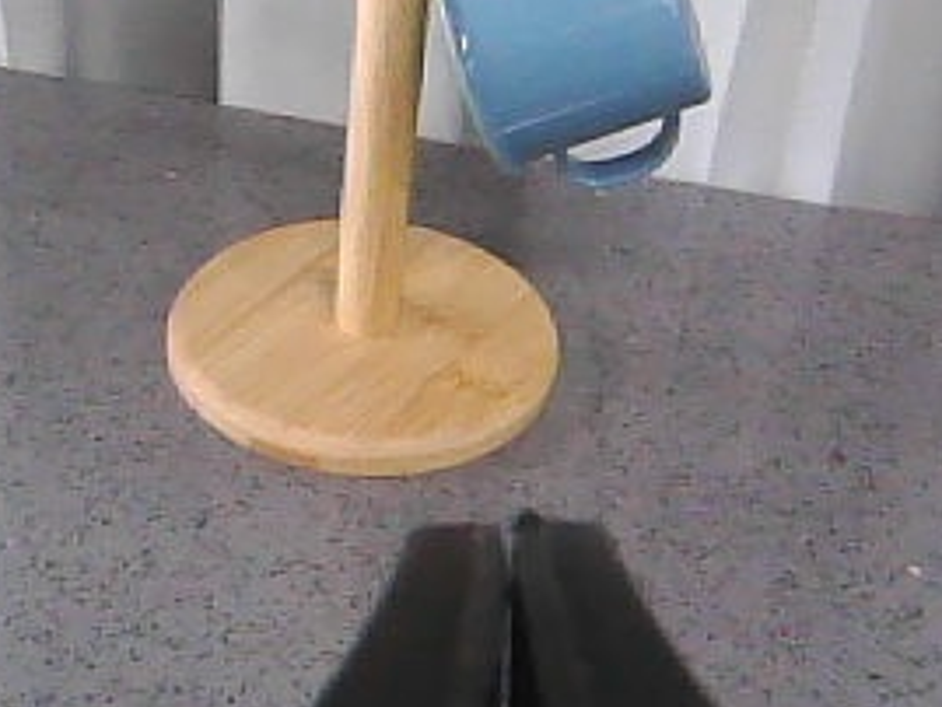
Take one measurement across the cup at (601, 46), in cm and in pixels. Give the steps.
True span: about 6.8 cm
Edge pixels: (464, 84), (694, 22)
Span in the image = sqrt((694 - 464)^2 + (84 - 22)^2) = 238 px
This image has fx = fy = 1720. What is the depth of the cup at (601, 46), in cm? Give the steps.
Depth = focal length * true span / span in the image = 1720 * 6.8 / 238 = 49.1 cm
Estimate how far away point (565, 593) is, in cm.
9.9
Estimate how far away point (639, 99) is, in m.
0.503
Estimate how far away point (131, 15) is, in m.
0.738
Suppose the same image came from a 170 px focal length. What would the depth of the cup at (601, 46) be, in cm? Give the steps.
Depth = focal length * true span / span in the image = 170 * 6.8 / 238 = 4.9 cm
